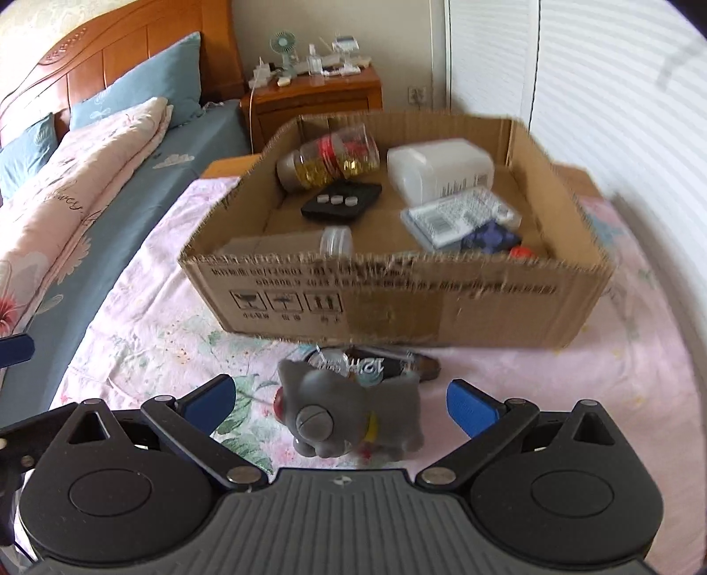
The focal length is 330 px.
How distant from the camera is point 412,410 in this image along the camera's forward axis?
0.154m

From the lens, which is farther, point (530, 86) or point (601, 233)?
point (530, 86)

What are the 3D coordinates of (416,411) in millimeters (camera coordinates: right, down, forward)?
(37, 53, 155)

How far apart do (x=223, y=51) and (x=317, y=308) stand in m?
1.248

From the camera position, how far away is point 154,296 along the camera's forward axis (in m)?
0.278

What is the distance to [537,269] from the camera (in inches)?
5.48

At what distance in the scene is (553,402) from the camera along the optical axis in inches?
6.67

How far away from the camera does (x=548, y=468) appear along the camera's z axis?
0.050 metres

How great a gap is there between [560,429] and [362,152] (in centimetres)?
26.7

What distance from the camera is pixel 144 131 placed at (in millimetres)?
757

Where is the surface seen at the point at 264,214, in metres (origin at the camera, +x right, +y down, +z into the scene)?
(-0.069, -0.079, 0.282)

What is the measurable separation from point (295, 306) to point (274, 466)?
0.316ft

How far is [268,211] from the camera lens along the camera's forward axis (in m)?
0.289

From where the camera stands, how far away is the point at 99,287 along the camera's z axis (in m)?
0.443

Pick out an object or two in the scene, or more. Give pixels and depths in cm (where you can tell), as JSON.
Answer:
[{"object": "cardboard box", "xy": [398, 305], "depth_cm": 17.8}, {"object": "dark can", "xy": [376, 365], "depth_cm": 19.4}, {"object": "clear jar", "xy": [309, 241]}, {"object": "barcoded packet", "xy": [460, 215], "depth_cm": 24.1}, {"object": "black remote", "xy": [343, 201], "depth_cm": 27.4}, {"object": "white container", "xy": [442, 173], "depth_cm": 25.0}]

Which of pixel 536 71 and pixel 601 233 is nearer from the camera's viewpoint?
pixel 601 233

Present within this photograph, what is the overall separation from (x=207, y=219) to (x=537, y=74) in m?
0.711

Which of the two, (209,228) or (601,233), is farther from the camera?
(601,233)
